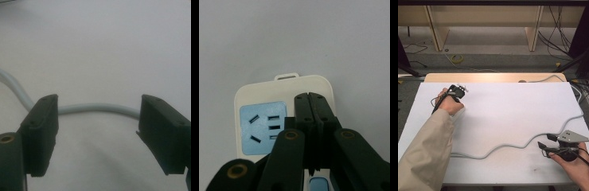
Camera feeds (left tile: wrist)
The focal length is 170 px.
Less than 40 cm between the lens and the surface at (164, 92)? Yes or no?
Yes
